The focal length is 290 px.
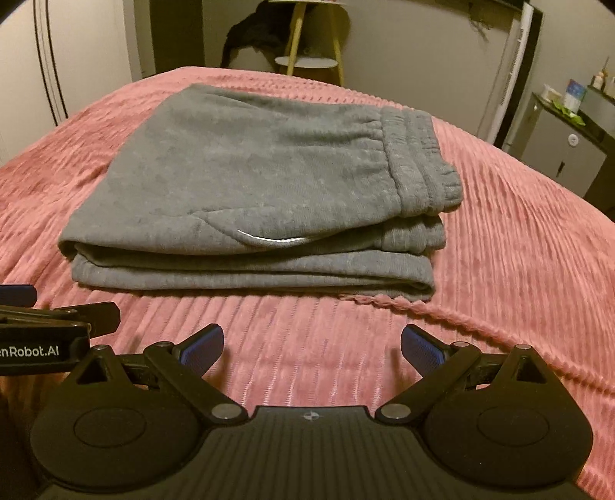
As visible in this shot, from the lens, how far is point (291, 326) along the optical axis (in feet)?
0.606

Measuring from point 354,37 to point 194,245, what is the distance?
192.8 cm

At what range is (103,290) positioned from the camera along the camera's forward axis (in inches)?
7.67

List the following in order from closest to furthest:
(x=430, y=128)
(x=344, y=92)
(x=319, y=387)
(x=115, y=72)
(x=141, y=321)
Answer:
(x=319, y=387), (x=141, y=321), (x=430, y=128), (x=344, y=92), (x=115, y=72)

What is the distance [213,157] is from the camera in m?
0.245

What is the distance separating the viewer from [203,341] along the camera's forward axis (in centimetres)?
10.8

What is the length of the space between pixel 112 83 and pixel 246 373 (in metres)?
1.586

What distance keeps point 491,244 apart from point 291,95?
1.260 ft

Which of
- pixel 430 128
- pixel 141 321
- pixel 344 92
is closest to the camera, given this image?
pixel 141 321

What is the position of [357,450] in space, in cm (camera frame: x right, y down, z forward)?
(0.9, 3.6, 4.5)

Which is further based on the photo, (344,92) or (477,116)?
(477,116)

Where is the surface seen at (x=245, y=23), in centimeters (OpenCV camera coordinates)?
(-41.9, -155.4, 138.1)

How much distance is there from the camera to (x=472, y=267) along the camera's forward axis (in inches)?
8.44

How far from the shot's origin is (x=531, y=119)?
937 millimetres

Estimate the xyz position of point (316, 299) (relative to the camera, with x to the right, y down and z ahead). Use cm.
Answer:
(0.5, 2.7, 19.9)

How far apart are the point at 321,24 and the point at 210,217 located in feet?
6.333

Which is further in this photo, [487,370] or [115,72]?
[115,72]

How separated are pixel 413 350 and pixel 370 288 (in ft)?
0.262

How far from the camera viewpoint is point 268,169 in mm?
225

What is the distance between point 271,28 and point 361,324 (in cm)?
192.1

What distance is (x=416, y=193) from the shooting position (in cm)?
17.4

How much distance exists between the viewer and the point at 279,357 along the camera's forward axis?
170mm

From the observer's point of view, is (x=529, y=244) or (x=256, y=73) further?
(x=256, y=73)
